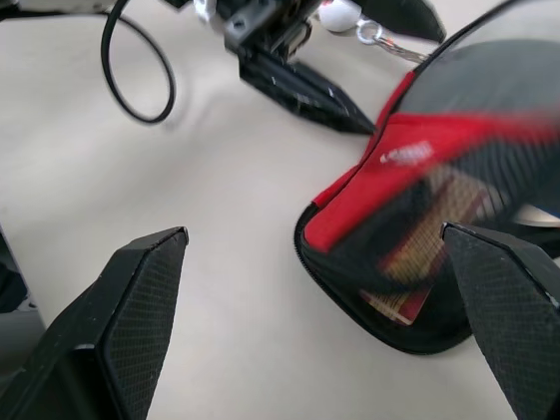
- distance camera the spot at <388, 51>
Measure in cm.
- 32.1 cm
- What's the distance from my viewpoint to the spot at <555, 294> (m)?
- 0.067 m
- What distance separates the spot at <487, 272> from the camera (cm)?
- 8.5 cm
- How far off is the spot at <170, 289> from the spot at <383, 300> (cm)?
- 14.9 cm
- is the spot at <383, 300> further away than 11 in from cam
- no
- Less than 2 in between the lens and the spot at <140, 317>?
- no
